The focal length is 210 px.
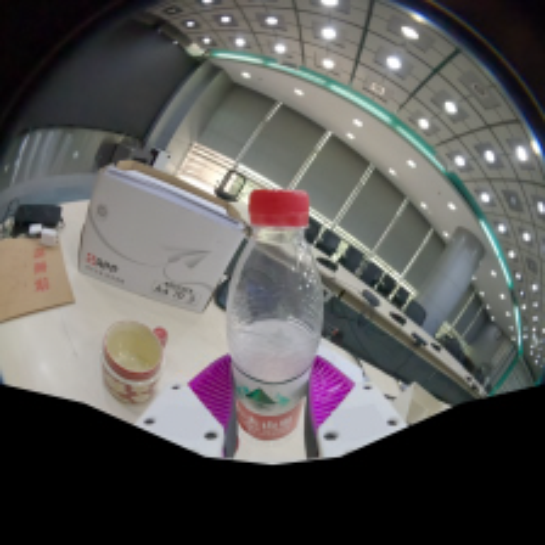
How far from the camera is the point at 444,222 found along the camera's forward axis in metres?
3.860

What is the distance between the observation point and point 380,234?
16.587 ft

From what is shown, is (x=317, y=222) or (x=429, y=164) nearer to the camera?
(x=429, y=164)

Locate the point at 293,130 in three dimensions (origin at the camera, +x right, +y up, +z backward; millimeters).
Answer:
(453, 3307, -4167)

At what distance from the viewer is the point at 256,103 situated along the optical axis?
3897 mm

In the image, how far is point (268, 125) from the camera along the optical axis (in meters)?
4.132

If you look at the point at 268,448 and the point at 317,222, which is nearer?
the point at 268,448

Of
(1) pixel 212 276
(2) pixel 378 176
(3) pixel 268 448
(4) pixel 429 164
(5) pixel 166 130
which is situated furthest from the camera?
(2) pixel 378 176

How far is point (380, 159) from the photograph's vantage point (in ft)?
12.129

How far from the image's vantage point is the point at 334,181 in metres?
4.632

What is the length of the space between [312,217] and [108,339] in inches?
196.48

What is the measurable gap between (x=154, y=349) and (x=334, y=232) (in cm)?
492.5

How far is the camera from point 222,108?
12.953 ft

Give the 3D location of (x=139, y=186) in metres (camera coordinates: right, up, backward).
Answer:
(-0.217, 0.138, -0.273)

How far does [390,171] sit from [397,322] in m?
3.850

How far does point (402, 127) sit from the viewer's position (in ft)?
6.875

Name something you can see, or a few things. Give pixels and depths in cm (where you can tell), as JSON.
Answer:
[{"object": "clear water bottle", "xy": [276, 329]}, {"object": "brown cardboard box", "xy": [30, 273]}, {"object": "white carton", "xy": [154, 232], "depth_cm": 32.1}, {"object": "small paper cup", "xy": [135, 366], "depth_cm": 17.9}, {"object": "white counter", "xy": [49, 354]}]

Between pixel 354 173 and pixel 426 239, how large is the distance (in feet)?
9.749
